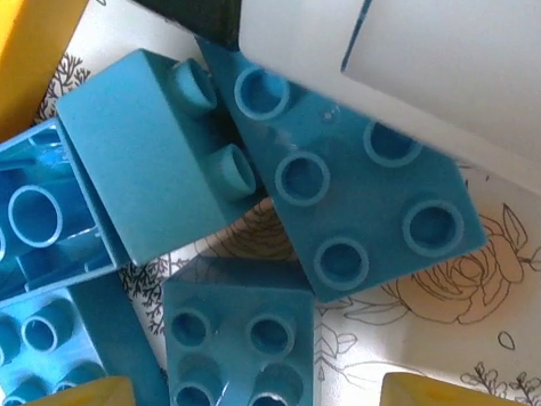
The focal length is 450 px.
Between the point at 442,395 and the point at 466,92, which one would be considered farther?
the point at 442,395

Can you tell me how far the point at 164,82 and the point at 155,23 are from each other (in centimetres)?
3.6

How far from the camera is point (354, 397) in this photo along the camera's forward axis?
10.6 centimetres

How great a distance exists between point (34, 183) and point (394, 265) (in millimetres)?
82

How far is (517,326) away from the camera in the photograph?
96mm

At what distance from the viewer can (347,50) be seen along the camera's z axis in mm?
57

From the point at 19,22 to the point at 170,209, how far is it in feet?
0.171

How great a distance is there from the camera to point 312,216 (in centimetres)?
7.9

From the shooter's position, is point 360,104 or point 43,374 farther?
point 43,374

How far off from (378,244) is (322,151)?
0.019 metres

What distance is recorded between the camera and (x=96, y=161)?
74mm

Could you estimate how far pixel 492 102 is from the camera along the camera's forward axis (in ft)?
0.178

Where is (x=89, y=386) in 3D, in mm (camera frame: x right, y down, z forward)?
(-34, 35, 81)

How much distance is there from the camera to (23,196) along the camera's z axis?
9.0 centimetres

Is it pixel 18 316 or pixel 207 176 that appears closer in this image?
pixel 207 176

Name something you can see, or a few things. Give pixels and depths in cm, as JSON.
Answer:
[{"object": "blue brick", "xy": [240, 390], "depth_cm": 9.0}, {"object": "white tray", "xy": [453, 45], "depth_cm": 5.2}]

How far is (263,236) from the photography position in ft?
0.340

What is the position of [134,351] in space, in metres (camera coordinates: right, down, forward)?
(-0.034, 0.037, 0.108)
